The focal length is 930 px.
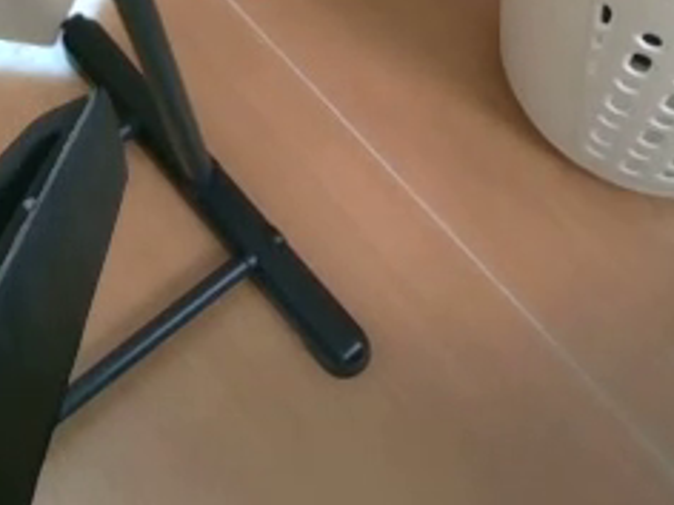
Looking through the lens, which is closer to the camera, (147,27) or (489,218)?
(147,27)

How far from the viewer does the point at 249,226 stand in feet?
2.43

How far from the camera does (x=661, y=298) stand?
754 millimetres

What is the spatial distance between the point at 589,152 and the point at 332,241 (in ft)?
0.72

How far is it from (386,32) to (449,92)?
8.3 centimetres

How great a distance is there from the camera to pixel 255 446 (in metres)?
0.72

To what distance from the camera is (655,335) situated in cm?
74.3

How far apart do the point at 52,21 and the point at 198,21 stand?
127 millimetres

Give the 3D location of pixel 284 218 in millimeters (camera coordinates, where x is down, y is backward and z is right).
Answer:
(-31, -783, -43)

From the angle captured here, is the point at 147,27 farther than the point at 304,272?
No

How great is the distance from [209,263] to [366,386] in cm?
16.0

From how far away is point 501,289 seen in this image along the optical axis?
0.76m

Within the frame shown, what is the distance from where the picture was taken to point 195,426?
72.7cm

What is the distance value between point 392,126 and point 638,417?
31.2cm

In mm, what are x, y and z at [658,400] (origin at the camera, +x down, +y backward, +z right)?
(114, -725, 249)

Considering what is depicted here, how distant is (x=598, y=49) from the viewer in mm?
587

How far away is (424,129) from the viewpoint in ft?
2.65

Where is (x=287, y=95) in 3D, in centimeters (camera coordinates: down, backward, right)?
(-14.0, -82.1, -4.4)

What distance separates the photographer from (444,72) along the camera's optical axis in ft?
2.71

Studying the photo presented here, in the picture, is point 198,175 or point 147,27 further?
point 198,175

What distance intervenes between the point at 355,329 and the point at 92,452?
21.3 cm
